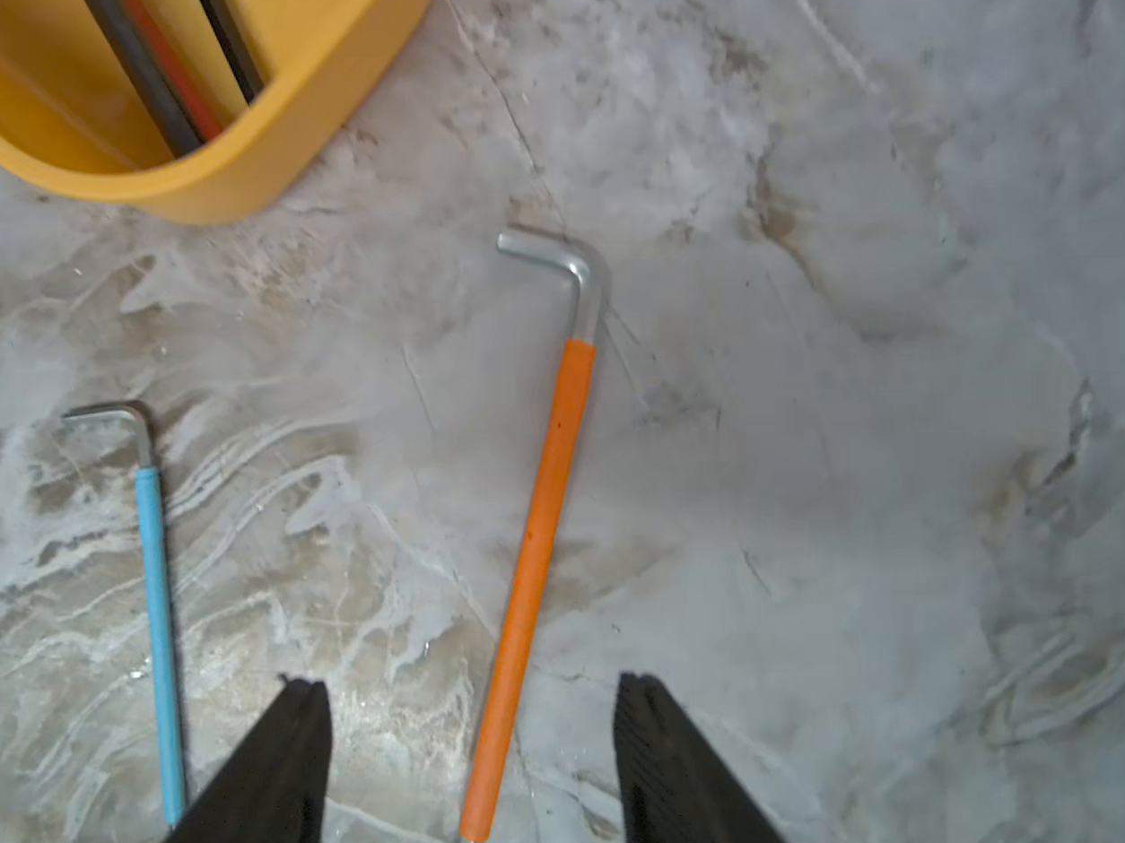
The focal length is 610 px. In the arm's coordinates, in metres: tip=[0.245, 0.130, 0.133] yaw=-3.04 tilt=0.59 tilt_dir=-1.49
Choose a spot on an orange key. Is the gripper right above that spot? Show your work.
Orange key: pixel (536, 548)
Spot straight below the gripper: (474, 566)
Gap right in the image: about 0.020 m
Gap up in the image: about 0.007 m
Image right, in the arm's axes = (cos(yaw), sin(yaw)) = (cos(-3.04), sin(-3.04)) = (-0.995, -0.101)
Image up, in the arm's axes = (-sin(yaw), cos(yaw)) = (0.101, -0.995)
Move = gap right * image right + gap up * image up = 0.020 * (-0.995, -0.101) + 0.007 * (0.101, -0.995) = (-0.019, -0.009) m
Goal = tip + move = (0.245, 0.130) + (-0.019, -0.009) = (0.226, 0.121) m
Length of the move = sqrt((-0.019)^2 + (-0.009)^2) = 0.021 m
Lined up (within 0.02 m)? 0.021 >= 0.02, so no
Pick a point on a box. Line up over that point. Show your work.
Box: pixel (336, 43)
Spot straight below the gripper: (474, 566)
Gap right in the image: about -0.038 m
Gap up in the image: about 0.135 m
Image right, in the arm's axes = (cos(yaw), sin(yaw)) = (cos(-3.04), sin(-3.04)) = (-0.995, -0.101)
Image up, in the arm's axes = (-sin(yaw), cos(yaw)) = (0.101, -0.995)
Move = gap right * image right + gap up * image up = -0.038 * (-0.995, -0.101) + 0.135 * (0.101, -0.995) = (0.051, -0.130) m
Goal = tip + move = (0.245, 0.130) + (0.051, -0.130) = (0.296, 0.000) m
Length of the move = sqrt(0.051^2 + (-0.130)^2) = 0.140 m
Lined up already (within 0.02 m)? 0.140 >= 0.02, so no
